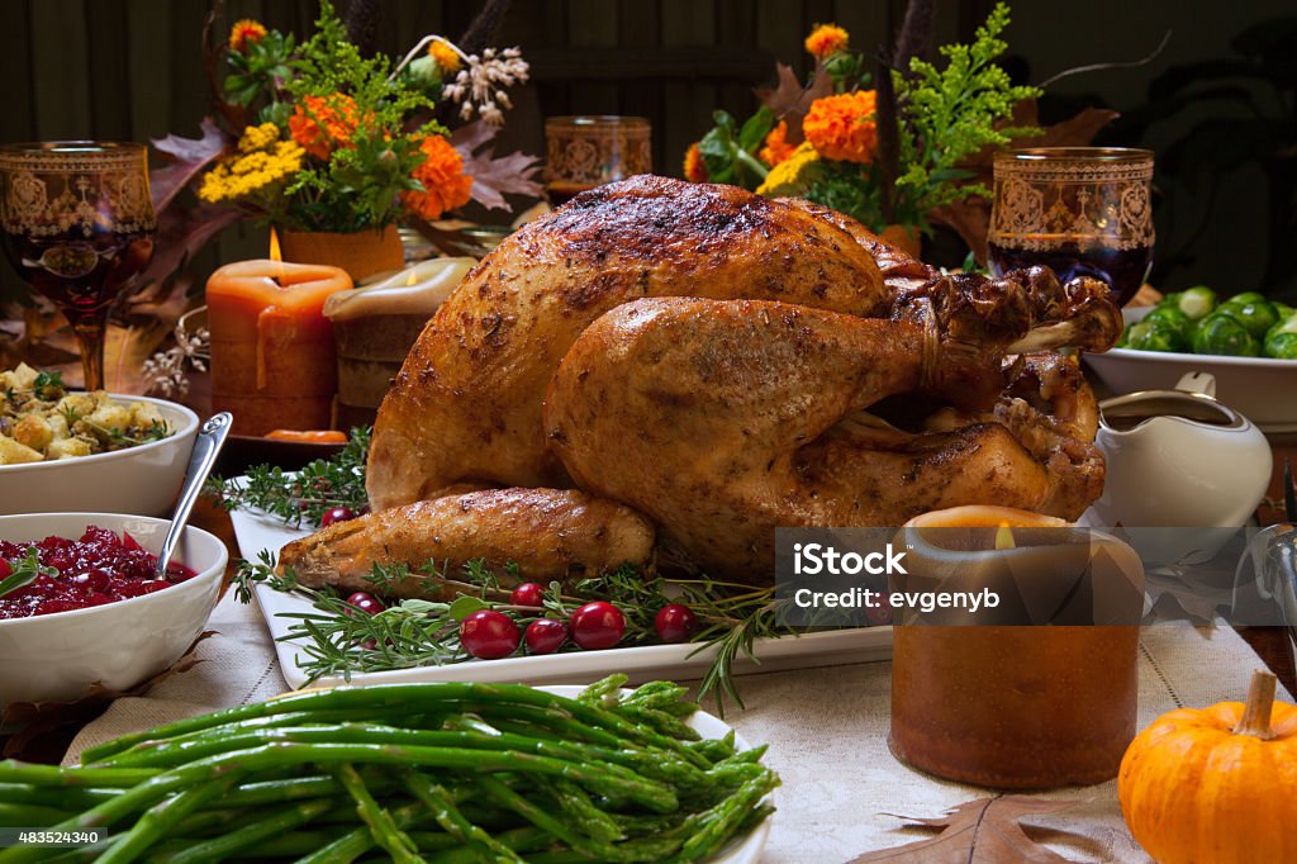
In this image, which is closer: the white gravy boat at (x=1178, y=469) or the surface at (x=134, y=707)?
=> the surface at (x=134, y=707)
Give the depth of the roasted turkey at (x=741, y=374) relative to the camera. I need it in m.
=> 1.009 meters
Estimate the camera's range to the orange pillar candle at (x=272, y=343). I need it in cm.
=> 129.1 centimeters
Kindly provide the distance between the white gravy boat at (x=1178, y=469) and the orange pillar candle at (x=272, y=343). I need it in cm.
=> 52.9 centimeters
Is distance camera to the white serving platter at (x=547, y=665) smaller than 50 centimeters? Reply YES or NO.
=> NO
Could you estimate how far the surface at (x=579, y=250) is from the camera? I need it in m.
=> 1.080 meters
